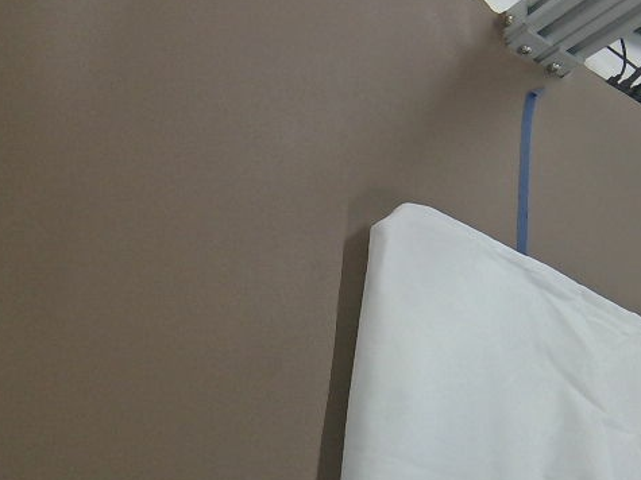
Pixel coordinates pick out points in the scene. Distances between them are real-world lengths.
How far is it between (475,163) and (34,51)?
0.288 meters

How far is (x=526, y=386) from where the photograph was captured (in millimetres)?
411

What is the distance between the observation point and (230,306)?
0.324 metres

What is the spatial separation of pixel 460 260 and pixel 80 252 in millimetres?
239

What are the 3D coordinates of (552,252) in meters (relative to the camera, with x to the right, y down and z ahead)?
(0.170, 0.010, 0.463)

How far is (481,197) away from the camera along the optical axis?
44.1cm

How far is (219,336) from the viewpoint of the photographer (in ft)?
1.037

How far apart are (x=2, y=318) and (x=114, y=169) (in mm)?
90

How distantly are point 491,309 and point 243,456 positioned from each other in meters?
0.198

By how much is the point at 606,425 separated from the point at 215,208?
1.024 feet

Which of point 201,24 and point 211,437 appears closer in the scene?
point 211,437

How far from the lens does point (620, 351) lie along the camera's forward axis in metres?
0.469

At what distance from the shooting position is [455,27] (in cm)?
47.7

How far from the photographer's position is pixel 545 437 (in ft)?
1.332

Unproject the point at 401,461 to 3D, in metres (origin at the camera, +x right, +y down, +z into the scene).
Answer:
(0.045, 0.124, 0.346)

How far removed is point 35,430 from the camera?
0.262m

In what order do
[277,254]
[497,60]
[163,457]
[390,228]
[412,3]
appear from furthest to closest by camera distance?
[497,60] > [412,3] > [390,228] > [277,254] > [163,457]

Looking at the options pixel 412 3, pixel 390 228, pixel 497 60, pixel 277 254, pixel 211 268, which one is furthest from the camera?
pixel 497 60

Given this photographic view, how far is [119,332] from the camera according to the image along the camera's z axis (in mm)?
292

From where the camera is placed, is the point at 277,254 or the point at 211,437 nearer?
the point at 211,437

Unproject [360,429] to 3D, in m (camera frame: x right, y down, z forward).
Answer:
(0.022, 0.104, 0.340)

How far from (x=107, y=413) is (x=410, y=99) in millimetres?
281

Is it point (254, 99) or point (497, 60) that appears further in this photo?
point (497, 60)
